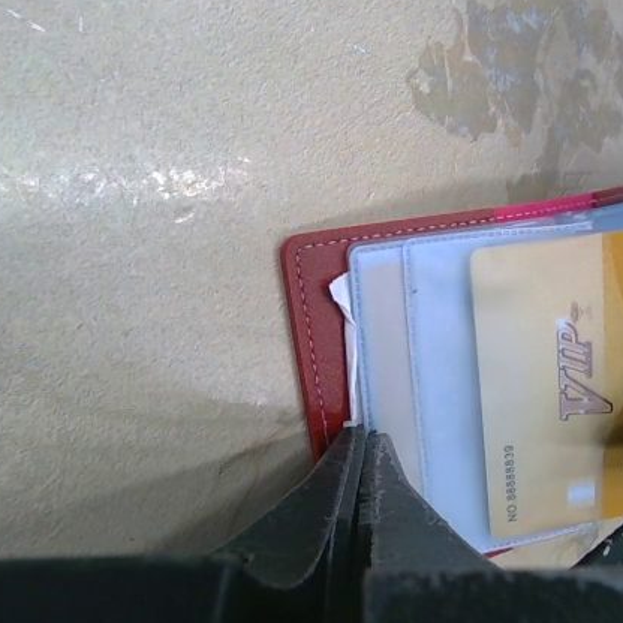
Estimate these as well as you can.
[INFO] lateral correction for the gold card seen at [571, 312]: right
[INFO] TCP approach offset of the gold card: 27 mm
